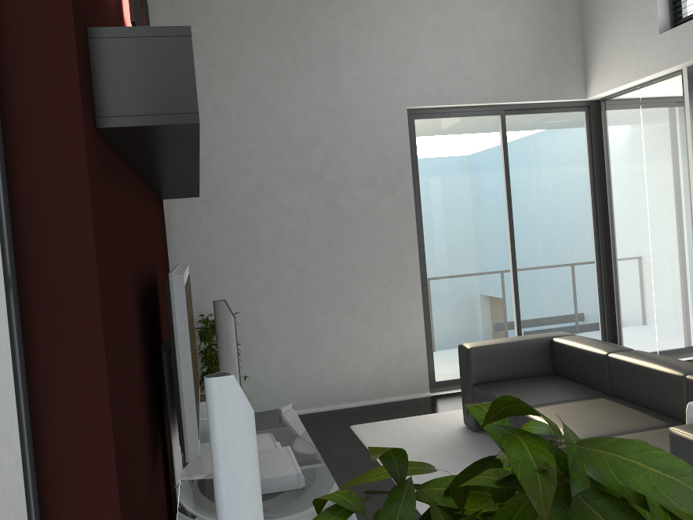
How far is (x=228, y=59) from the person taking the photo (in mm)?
6082

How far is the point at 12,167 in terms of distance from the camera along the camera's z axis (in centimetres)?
181

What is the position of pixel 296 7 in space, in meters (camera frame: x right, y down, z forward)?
(-0.45, -2.25, 6.19)

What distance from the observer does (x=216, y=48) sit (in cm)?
606

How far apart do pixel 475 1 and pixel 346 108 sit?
1645 mm

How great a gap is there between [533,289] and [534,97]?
1866 mm

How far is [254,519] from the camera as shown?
2365mm

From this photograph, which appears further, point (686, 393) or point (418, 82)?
point (418, 82)

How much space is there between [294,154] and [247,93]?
2.19 feet

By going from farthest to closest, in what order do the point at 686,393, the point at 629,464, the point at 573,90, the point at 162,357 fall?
the point at 573,90 > the point at 686,393 > the point at 162,357 > the point at 629,464

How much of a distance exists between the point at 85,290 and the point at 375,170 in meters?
4.71

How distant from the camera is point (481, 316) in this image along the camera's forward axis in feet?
22.1

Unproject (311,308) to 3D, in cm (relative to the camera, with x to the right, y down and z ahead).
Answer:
(-31, 44, 629)

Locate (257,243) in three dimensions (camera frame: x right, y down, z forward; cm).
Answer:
(-79, -14, 617)

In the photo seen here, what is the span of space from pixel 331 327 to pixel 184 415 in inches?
134

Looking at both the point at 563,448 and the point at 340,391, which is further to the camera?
the point at 340,391

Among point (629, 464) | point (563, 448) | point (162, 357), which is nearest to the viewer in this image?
point (629, 464)

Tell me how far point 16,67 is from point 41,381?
821 mm

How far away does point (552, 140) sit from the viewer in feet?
22.6

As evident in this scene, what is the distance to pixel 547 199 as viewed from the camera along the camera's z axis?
6879 millimetres

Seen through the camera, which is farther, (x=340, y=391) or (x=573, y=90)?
(x=573, y=90)

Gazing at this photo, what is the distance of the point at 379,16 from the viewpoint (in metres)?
6.35

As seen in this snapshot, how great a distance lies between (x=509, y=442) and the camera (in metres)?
0.37
